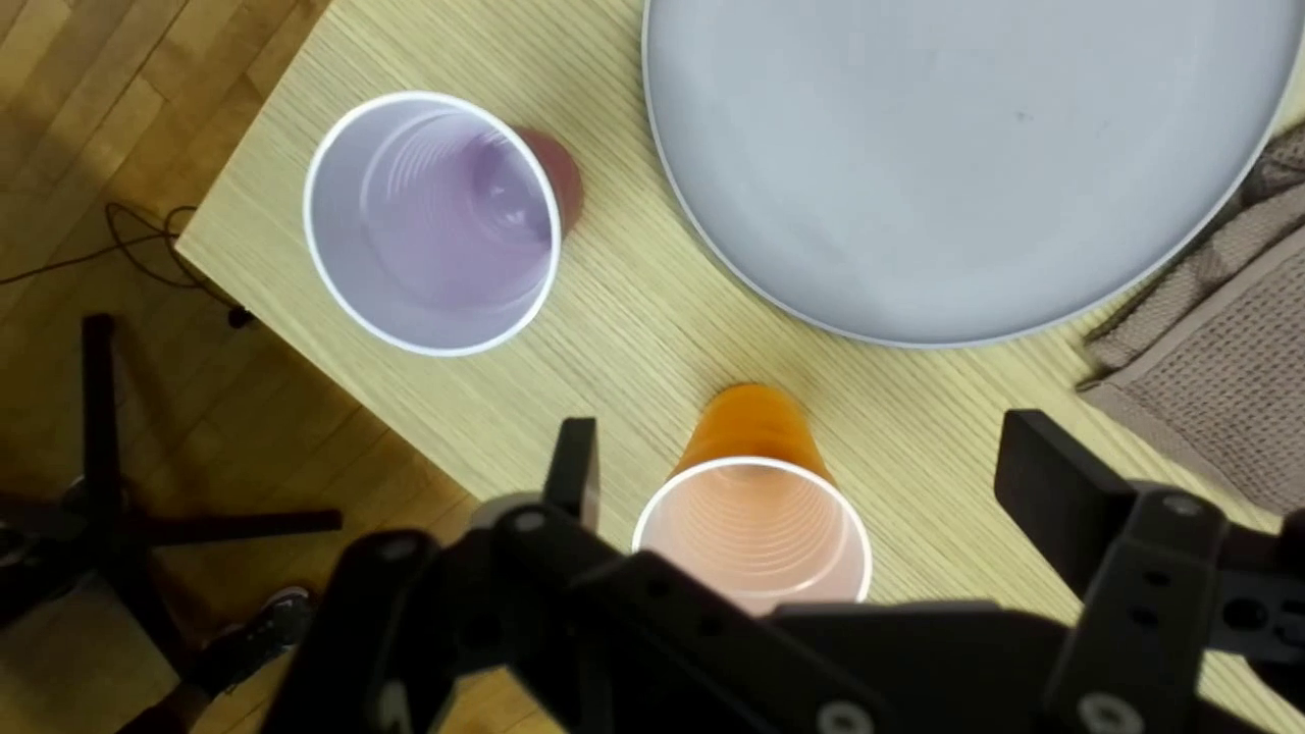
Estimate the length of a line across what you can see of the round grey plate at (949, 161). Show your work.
True size: about 24.6 cm
Opposite edges: (668, 173), (1244, 173)
Size in pixels = 1244 - 668 = 576 px
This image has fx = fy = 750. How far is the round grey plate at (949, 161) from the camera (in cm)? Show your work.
Distance = focal length * true size / size in pixels = 750 * 24.6 / 576 = 32.0 cm
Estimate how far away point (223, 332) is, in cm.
124.8
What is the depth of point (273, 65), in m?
1.100
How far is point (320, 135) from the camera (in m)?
0.372
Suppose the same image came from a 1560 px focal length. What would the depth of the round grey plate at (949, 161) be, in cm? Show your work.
Distance = focal length * true size / size in pixels = 1560 * 24.6 / 576 = 66.6 cm
